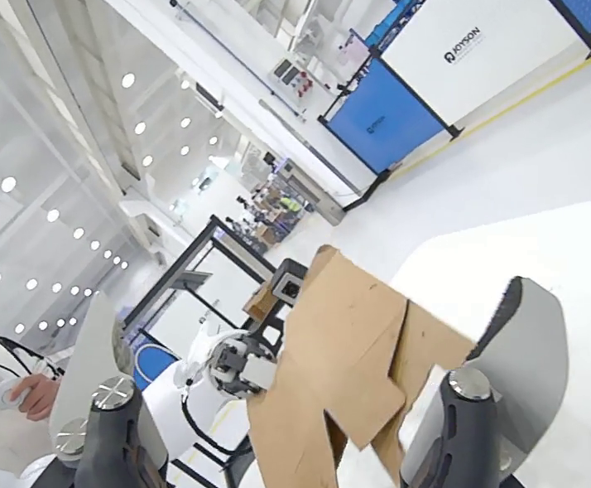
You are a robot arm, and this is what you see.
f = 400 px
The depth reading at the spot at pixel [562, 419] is 1.0ft.
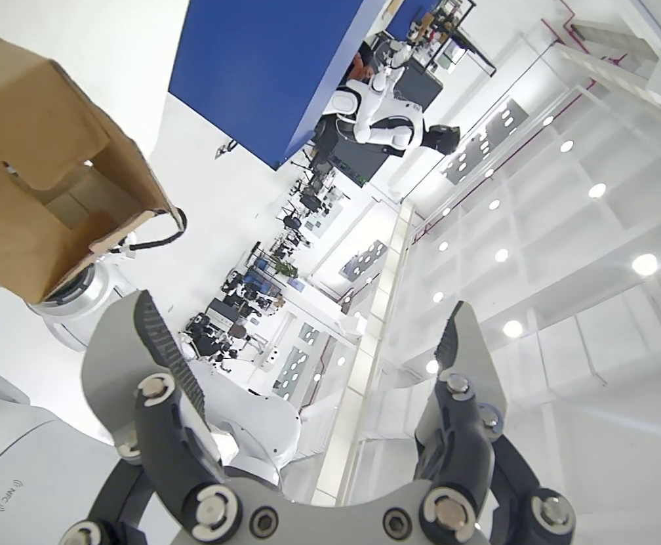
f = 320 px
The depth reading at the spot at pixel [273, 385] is 27.1ft.
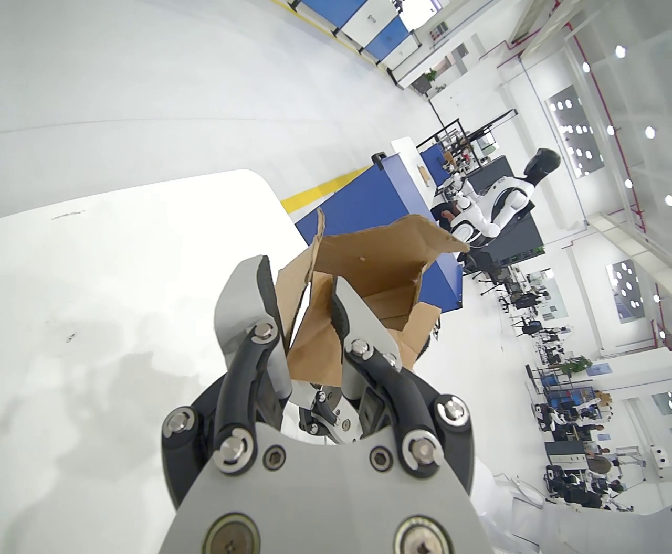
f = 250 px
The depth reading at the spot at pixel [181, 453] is 0.2ft.
